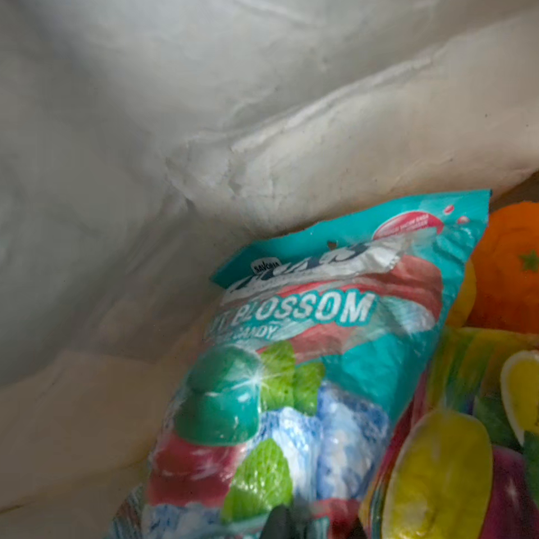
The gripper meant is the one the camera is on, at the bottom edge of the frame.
- What distance along the pointing axis separates the jaws from the teal snack packet near [291, 361]?
- About 0.028 metres
- Sideways and up-down adjustment to point the claw at the orange near [530, 267]?
- Right by 0.106 metres, up by 0.024 metres
- From the wrist camera, does the multicoloured packet near [513, 483] show up left or right of the gripper?
- Right
- The gripper should point straight at the teal snack packet near [291, 361]. How far must it move in each in-plane direction?
- Left by 0.004 metres, up by 0.028 metres
- In the direction the gripper is pointing, how far off is the orange near [530, 267]?
- About 0.107 metres
- How far away does the multicoloured packet near [513, 483] sit from the point where this was shot?
- About 0.124 metres
